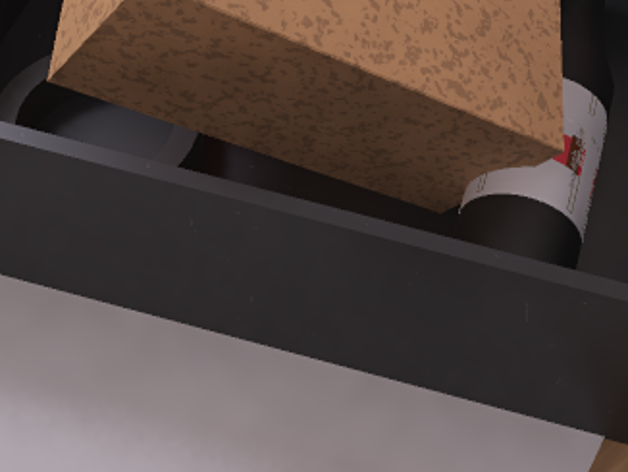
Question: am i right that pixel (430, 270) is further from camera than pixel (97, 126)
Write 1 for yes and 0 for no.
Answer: 0

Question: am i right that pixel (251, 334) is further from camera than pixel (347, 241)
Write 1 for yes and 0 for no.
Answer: 1

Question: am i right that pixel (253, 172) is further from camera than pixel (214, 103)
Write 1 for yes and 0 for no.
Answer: 1

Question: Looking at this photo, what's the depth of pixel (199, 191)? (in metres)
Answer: 0.43 m

